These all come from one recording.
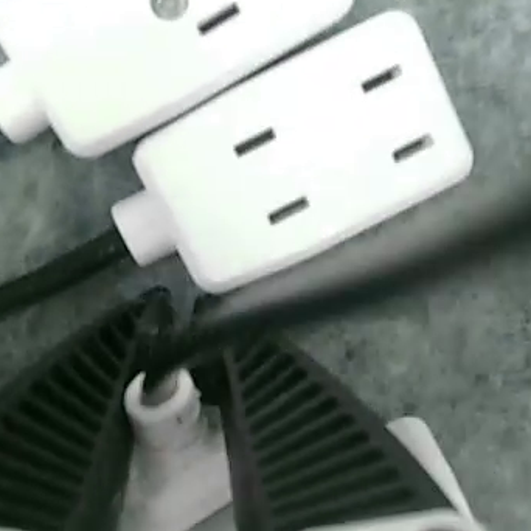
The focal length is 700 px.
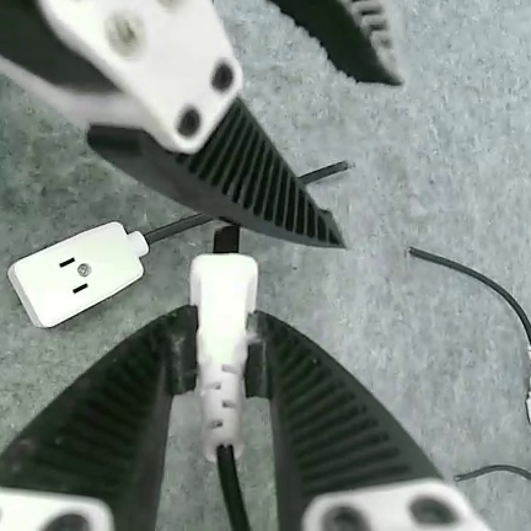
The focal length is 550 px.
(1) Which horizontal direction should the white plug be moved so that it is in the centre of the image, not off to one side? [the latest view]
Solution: right
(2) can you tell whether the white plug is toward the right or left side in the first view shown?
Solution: left
